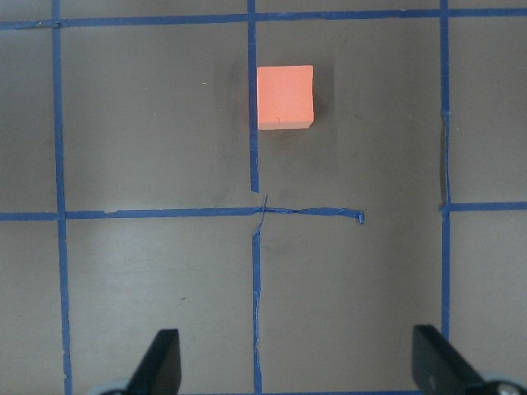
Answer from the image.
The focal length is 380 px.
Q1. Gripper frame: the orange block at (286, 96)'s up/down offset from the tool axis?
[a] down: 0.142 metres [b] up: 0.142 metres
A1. [b]

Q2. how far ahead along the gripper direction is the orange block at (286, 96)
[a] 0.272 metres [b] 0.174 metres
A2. [a]

